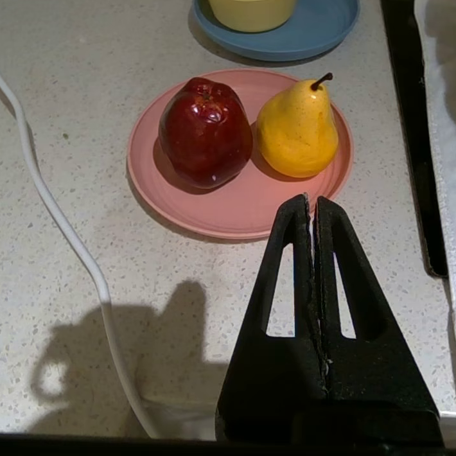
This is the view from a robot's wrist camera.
Prompt: After a left-right flip of the image, is the yellow pear to the right or left of the red apple?
Response: Left

Prompt: Which way would you flick the yellow pear, right or left from the camera's view, to widen its gap to the red apple?
Response: Right

